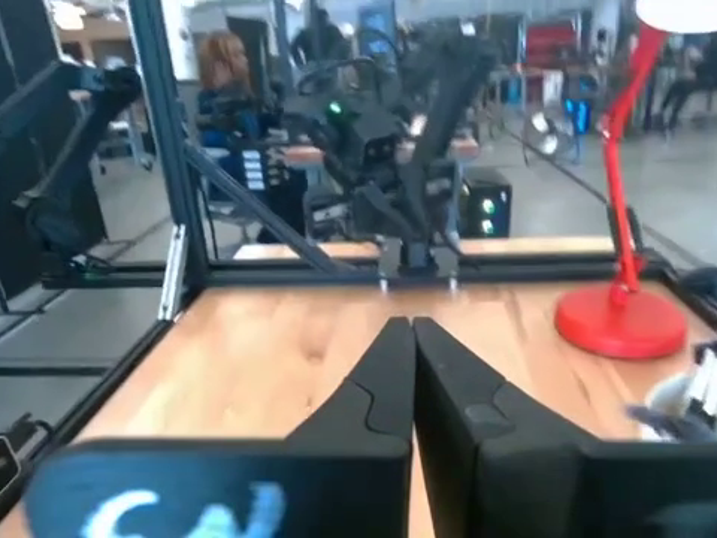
Which is more close to camera, the spot at (666, 93) or the spot at (478, 453)?
A: the spot at (478, 453)
B: the spot at (666, 93)
Answer: A
Tell me the distance between the camera and the spot at (692, 186).
A: 176.6 cm
B: 362.8 cm
C: 253.1 cm
Answer: B
camera to the spot at (153, 369) distance pls
A: 27.5 cm
B: 278.8 cm
C: 59.5 cm
D: 128.8 cm
Answer: C
How long would a straight line from the spot at (399, 393) to the spot at (692, 186) be?
A: 441.9 cm
B: 1418.9 cm
C: 2542.5 cm
D: 791.9 cm
Answer: A
The spot at (399, 393) is how far from the camera?
A: 12.8 cm
B: 22.9 cm
C: 7.1 cm
D: 41.1 cm
Answer: C
In this picture, how far from the camera is the spot at (675, 371)?
A: 188.4 cm
B: 101.1 cm
C: 29.1 cm
D: 54.2 cm
Answer: D
